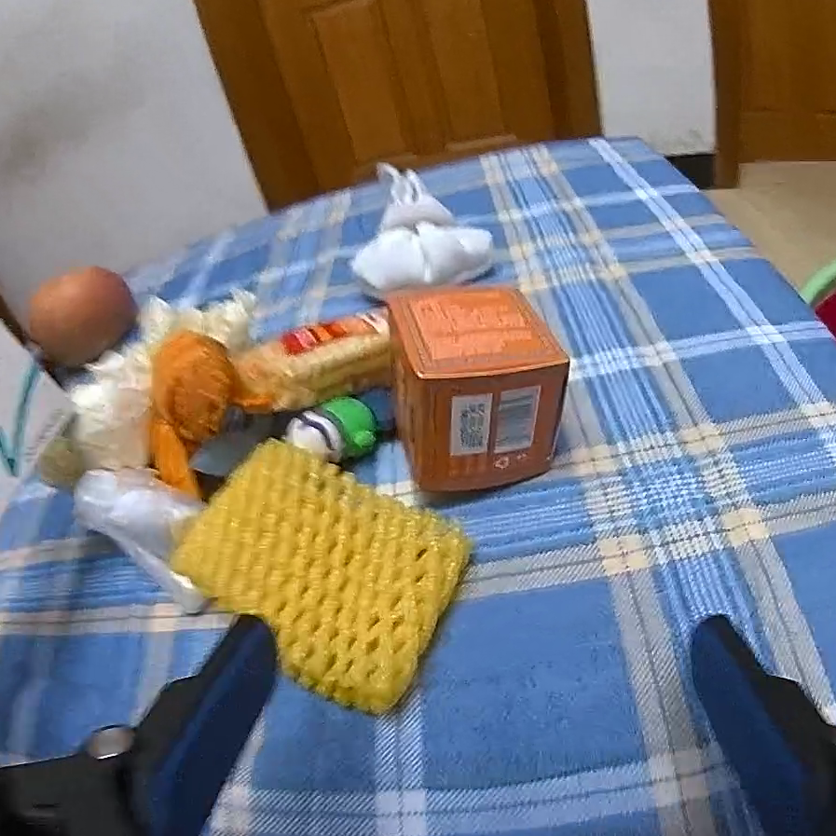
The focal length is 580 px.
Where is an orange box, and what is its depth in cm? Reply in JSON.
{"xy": [478, 367], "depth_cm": 15.1}
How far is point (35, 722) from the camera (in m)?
0.146
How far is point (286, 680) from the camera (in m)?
0.150
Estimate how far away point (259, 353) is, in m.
0.205
